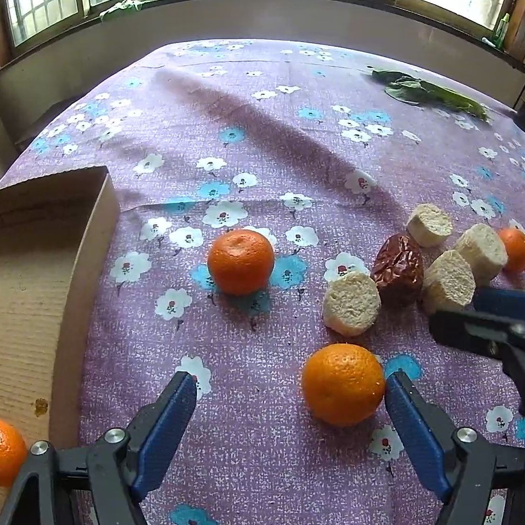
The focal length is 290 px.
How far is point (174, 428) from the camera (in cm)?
8.9
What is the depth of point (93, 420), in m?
0.113
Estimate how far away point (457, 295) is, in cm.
13.9
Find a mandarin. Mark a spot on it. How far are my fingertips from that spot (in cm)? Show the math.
Where the fingertips would meet: at (290, 372), depth ~ 13.1 cm
Mandarin: at (343, 378), depth ~ 10.8 cm
Forward = object depth - fingertip depth = 10.8 - 13.1 = -2.3 cm
Right of the fingertips ~ 2.0 cm
Down from the fingertips ~ -0.3 cm
Straight-line distance = sqrt(forward**2 + right**2 + down**2) = sqrt((-2.3)**2 + 2.0**2 + (-0.3)**2) = 3.1 cm
